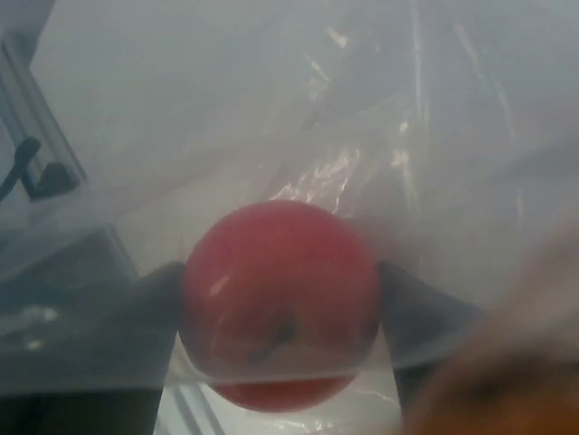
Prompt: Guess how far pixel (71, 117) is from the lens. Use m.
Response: 0.324 m.

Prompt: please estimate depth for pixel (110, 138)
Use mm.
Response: 287 mm.

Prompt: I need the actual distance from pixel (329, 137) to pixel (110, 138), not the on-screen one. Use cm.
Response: 20.0 cm.

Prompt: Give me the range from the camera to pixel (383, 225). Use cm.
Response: 16.2 cm.

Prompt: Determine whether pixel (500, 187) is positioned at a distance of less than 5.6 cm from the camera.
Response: No.

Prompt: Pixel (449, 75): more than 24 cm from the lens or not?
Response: No.

